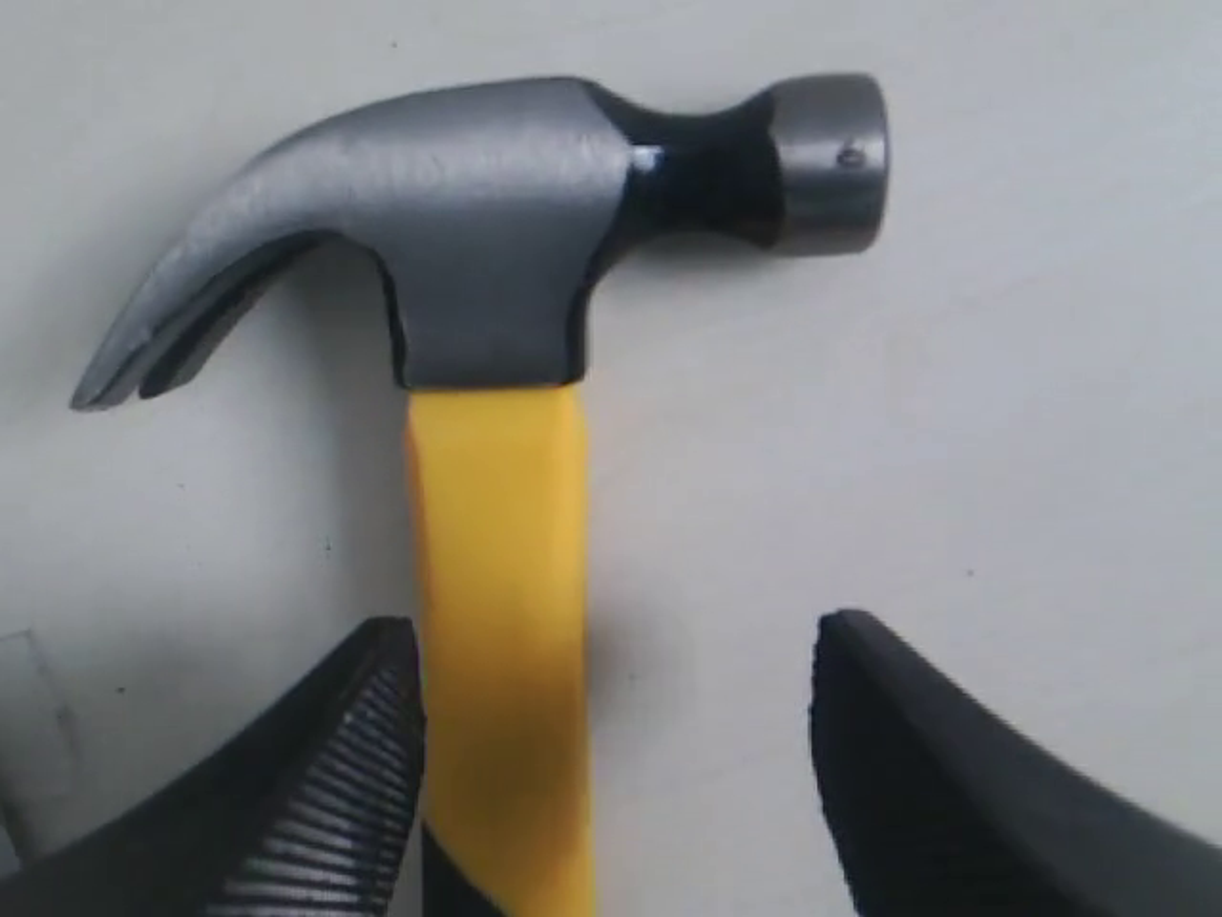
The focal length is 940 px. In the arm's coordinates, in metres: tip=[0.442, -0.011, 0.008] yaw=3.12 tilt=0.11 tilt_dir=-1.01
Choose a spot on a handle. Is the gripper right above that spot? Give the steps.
Handle: at (497, 554)
Spot straight below the gripper: (614, 561)
Gap right in the image: about -0.016 m
Gap up in the image: about 0.010 m
Image right, in the arm's axes = (cos(yaw), sin(yaw)) = (cos(3.12), sin(3.12)) = (-1.000, 0.022)
Image up, in the arm's axes = (-sin(yaw), cos(yaw)) = (-0.022, -1.000)
Move = gap right * image right + gap up * image up = -0.016 * (-1.000, 0.022) + 0.010 * (-0.022, -1.000) = (0.016, -0.010) m
Goal = tip + move = (0.442, -0.011) + (0.016, -0.010) = (0.458, -0.021) m
Length of the move = sqrt(0.016^2 + (-0.010)^2) = 0.019 m
Lined up (within 0.02 m)? 0.019 < 0.02, so yes
